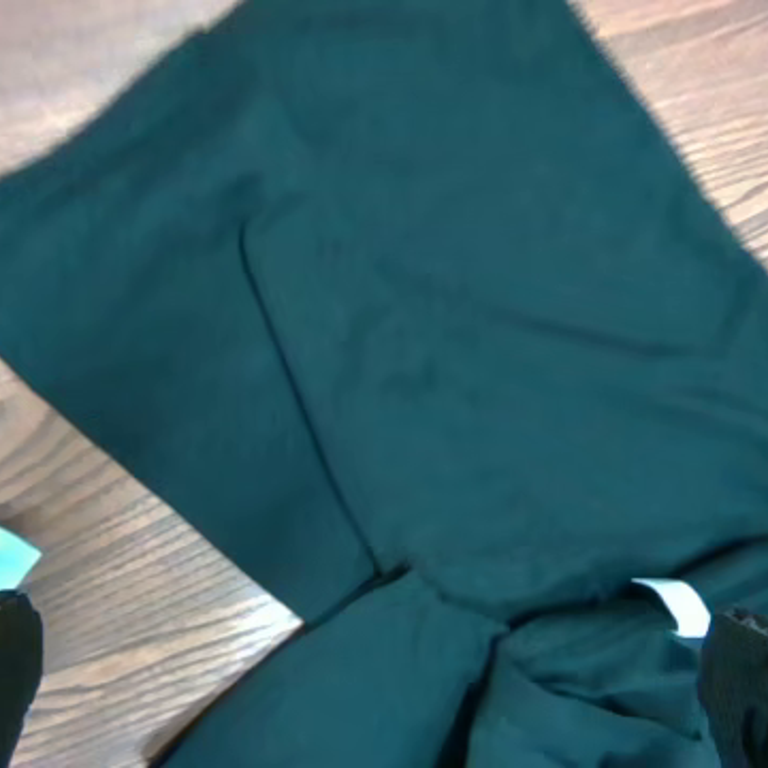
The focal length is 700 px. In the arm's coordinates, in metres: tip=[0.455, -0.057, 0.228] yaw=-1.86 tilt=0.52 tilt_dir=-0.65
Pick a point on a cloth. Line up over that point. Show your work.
Cloth: pixel (370, 284)
Going straight down, the gripper lands at: (273, 470)
Offset right in the picture ~ 0.045 m
Offset up in the picture ~ 0.088 m
Picture right, in the arm's axes = (cos(yaw), sin(yaw)) = (cos(-1.86), sin(-1.86)) = (-0.285, -0.958)
Picture up, in the arm's axes = (-sin(yaw), cos(yaw)) = (0.958, -0.285)
Move = offset right * picture right + offset up * picture up = 0.045 * (-0.285, -0.958) + 0.088 * (0.958, -0.285) = (0.071, -0.068) m
Goal = tip + move = (0.455, -0.057) + (0.071, -0.068) = (0.526, -0.125) m
Distance to move = sqrt(0.071**2 + (-0.068)**2) = 0.098 m
Already lined up (within 0.02 m)? 0.098 >= 0.02, so no
